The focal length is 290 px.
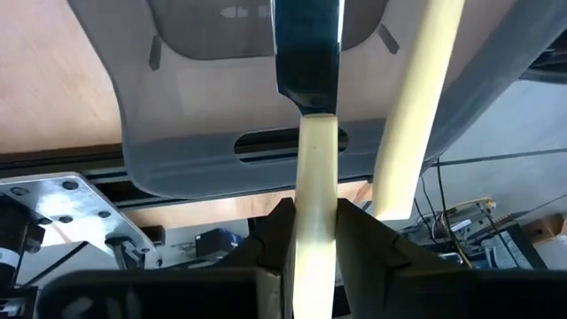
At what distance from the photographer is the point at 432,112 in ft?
0.379

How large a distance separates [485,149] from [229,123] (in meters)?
2.750

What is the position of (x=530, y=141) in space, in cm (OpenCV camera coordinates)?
(205.9, -16.8, 239.1)

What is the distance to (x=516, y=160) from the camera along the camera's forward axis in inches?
105.44

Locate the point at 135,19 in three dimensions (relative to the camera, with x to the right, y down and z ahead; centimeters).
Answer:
(-7.3, -6.9, 13.9)

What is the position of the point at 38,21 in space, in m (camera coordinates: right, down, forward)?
(-0.116, -0.066, 0.134)

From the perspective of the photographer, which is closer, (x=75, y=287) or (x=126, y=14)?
(x=75, y=287)

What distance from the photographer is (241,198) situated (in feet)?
1.041

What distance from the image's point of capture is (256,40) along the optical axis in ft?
0.520

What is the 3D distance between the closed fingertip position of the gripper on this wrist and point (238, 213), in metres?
0.265

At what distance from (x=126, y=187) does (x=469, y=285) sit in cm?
26.1

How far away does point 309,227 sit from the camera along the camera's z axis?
94mm

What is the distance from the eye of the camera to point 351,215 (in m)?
0.087

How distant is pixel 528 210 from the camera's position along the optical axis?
443.5 cm

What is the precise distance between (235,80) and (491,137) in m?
2.600

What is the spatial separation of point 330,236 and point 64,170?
0.655ft

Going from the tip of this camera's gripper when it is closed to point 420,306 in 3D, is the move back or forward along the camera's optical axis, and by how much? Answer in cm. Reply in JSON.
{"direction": "back", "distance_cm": 6.1}

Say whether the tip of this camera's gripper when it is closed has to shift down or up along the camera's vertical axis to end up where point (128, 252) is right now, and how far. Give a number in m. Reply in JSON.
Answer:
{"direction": "down", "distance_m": 0.082}

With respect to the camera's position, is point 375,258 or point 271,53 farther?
point 271,53

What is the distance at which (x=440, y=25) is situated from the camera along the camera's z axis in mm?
97

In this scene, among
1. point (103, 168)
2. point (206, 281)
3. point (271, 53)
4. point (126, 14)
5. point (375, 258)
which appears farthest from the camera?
point (103, 168)

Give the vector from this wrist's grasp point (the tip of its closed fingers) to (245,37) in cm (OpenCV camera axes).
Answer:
(-3.2, -8.5, 4.6)

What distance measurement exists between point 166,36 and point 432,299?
15.8 centimetres

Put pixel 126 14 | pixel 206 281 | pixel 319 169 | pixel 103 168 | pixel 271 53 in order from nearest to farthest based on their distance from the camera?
1. pixel 206 281
2. pixel 319 169
3. pixel 126 14
4. pixel 271 53
5. pixel 103 168

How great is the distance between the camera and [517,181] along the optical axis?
3184 millimetres

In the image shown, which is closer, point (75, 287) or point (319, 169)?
point (75, 287)

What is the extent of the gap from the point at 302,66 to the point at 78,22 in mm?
120
